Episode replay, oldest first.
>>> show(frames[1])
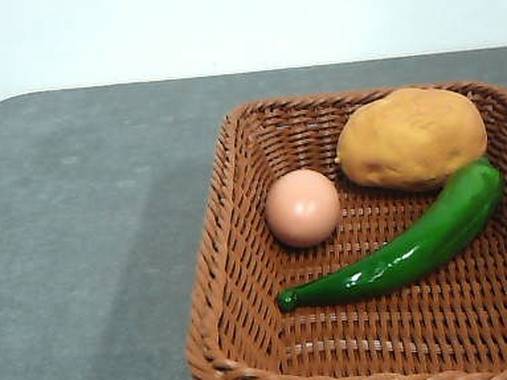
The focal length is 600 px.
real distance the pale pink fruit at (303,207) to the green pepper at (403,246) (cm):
6
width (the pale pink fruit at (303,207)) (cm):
4
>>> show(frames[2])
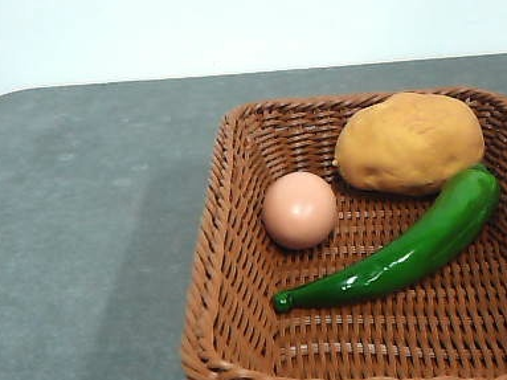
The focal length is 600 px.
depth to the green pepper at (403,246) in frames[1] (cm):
31
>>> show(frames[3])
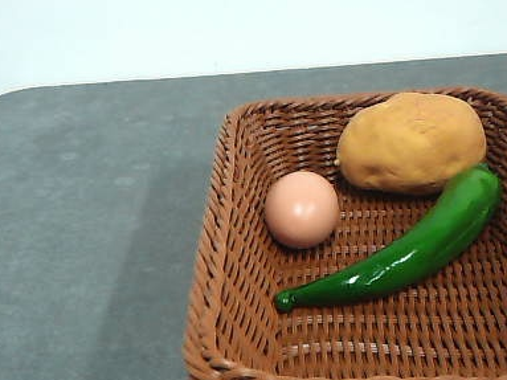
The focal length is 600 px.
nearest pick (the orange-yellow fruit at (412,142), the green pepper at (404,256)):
green pepper
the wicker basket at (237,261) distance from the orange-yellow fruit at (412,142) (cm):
15
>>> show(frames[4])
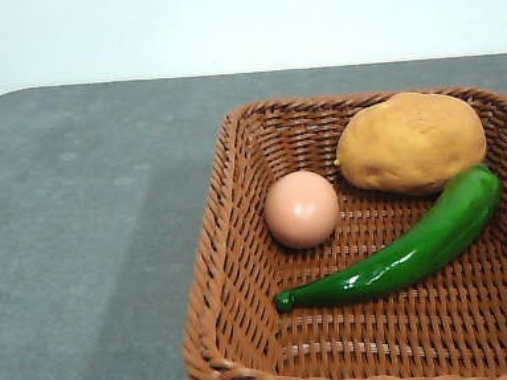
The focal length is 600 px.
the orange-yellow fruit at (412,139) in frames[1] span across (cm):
9
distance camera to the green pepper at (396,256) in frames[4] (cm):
31
